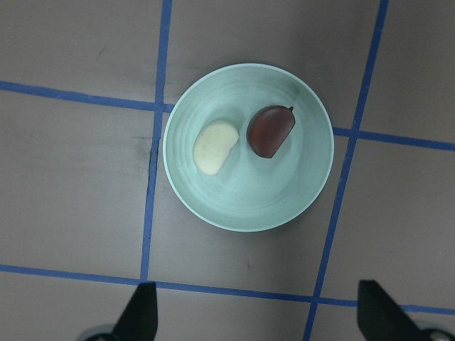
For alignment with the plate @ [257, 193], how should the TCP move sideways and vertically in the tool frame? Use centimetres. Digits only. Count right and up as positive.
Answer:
(2.3, 0.2)
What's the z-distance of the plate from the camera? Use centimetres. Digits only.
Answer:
42.0
